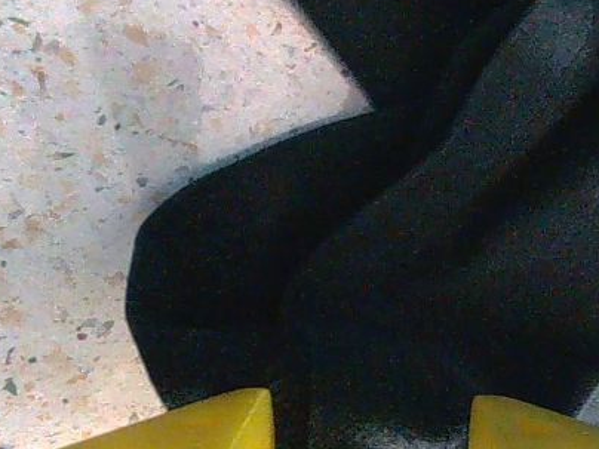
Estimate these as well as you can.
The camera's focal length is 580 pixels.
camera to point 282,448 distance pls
0.101 metres

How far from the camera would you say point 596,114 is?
0.120 metres

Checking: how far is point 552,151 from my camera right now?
0.122 metres

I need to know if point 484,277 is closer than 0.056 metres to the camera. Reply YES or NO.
NO

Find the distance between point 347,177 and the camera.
0.118 metres

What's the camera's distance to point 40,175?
0.107 metres

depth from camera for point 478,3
0.119 metres

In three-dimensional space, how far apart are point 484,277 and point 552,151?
0.032 metres

